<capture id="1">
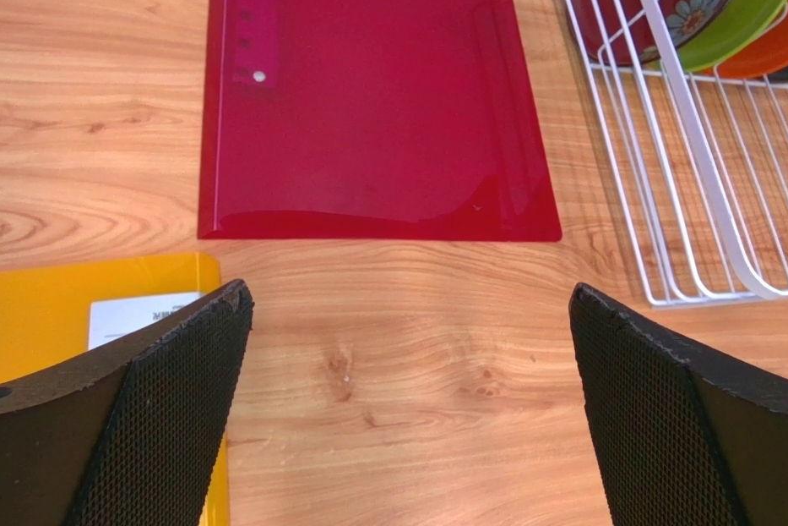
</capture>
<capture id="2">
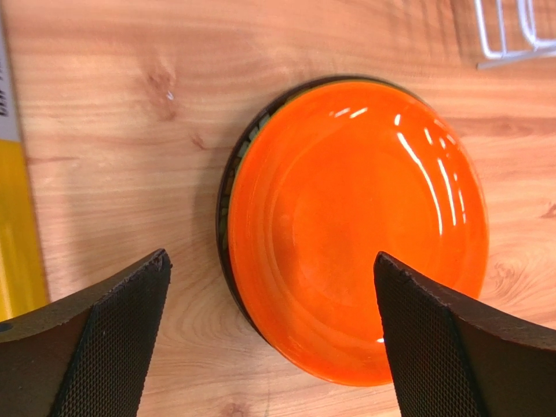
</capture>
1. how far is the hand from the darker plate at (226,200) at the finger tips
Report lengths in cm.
~4 centimetres
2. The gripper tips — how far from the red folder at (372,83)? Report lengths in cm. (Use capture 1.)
~28 centimetres
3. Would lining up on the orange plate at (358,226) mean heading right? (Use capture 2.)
yep
